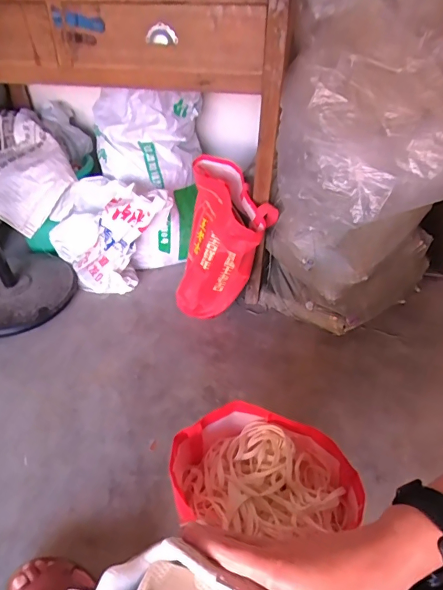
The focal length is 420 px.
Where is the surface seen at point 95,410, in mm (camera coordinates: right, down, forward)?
(-318, 290, 1061)

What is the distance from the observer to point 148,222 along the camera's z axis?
1.23 metres

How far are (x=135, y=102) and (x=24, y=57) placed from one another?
309 millimetres

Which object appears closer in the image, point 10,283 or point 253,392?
point 253,392

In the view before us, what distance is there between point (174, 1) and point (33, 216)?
775 mm

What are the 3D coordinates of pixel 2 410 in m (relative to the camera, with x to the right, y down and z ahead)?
(-0.538, 0.283, 1.036)

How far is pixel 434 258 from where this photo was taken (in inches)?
49.34

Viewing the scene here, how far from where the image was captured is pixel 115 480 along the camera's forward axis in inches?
36.03

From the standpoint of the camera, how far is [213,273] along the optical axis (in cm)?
122.9

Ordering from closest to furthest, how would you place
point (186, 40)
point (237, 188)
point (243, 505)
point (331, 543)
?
point (331, 543) < point (243, 505) < point (186, 40) < point (237, 188)

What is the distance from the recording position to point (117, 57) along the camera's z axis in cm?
94.8

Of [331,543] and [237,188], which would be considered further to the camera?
[237,188]

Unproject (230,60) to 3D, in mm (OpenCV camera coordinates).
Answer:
(19, -510, 914)

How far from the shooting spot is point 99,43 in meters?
0.93

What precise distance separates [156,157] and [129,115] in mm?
142

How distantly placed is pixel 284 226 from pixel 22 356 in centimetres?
80.2

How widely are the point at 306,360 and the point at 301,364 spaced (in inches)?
0.86

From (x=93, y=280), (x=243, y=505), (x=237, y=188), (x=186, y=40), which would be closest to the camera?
(x=243, y=505)

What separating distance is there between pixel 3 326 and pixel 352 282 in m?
0.99

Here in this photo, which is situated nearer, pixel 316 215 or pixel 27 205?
pixel 316 215

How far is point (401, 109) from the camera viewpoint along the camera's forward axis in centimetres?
98.0

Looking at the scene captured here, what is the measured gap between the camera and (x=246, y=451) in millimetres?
653

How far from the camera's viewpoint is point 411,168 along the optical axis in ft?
3.21
